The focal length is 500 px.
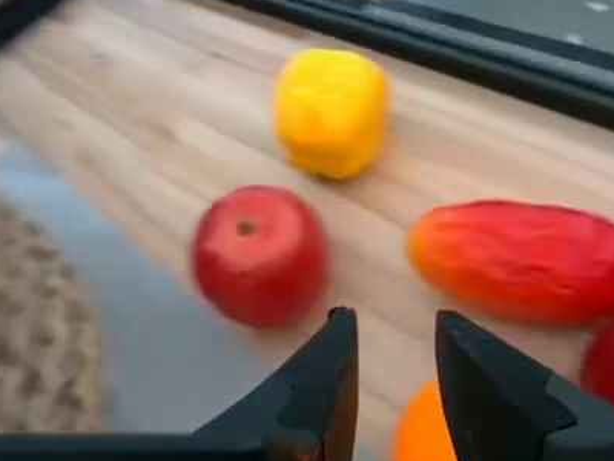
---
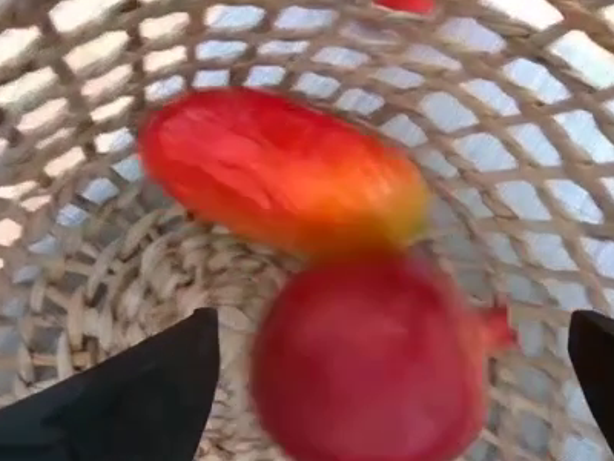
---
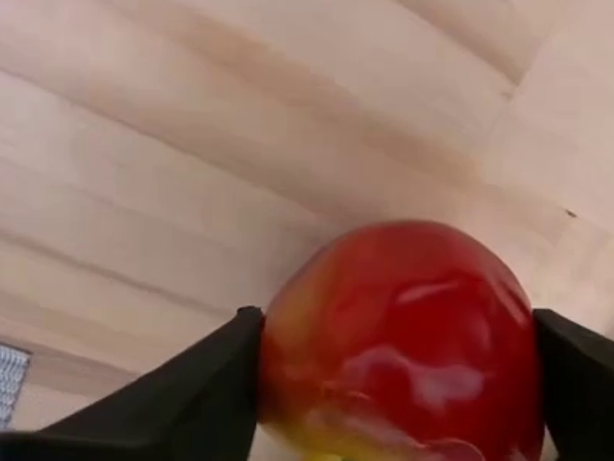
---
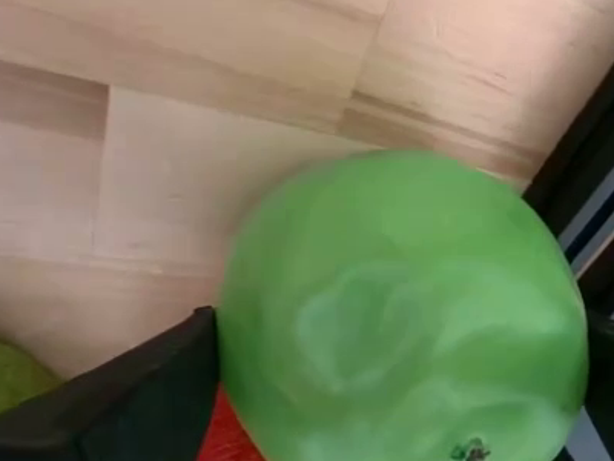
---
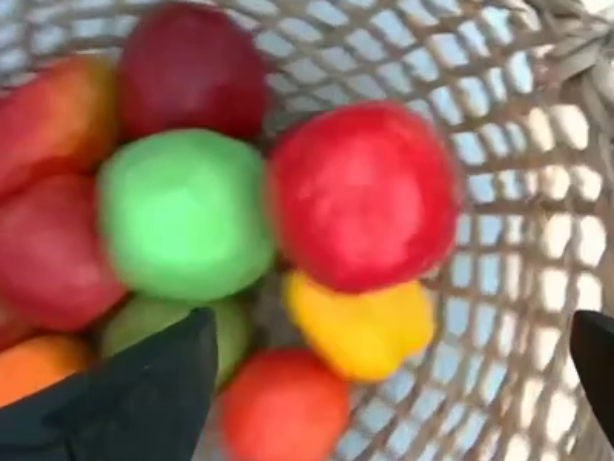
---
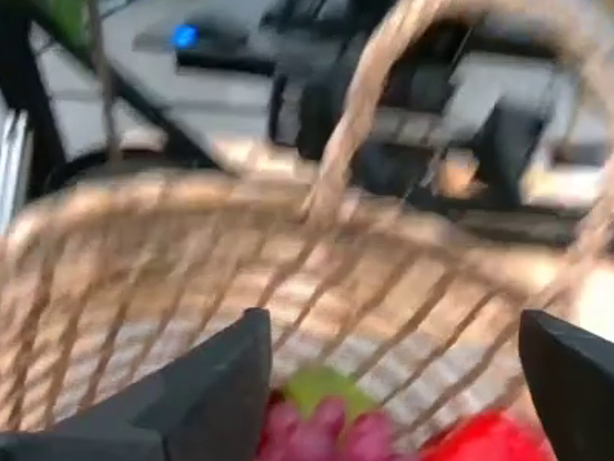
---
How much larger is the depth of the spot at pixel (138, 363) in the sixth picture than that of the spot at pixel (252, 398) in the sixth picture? It's 16.3 centimetres deeper.
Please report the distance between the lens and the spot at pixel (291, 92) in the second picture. It's about 22.5 centimetres away.
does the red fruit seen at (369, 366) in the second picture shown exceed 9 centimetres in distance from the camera Yes
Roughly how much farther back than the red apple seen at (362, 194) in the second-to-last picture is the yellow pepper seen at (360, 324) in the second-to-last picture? Roughly 5.3 centimetres.
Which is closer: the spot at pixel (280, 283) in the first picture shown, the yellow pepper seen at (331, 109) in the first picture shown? That would be the spot at pixel (280, 283) in the first picture shown.
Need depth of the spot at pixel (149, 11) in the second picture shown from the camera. The depth is 17.3 centimetres.
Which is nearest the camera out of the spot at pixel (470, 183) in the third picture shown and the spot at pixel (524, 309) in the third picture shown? The spot at pixel (524, 309) in the third picture shown is closer to the camera.
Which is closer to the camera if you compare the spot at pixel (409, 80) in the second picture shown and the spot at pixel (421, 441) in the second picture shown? The spot at pixel (421, 441) in the second picture shown.
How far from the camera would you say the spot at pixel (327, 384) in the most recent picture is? About 25.6 centimetres from the camera.
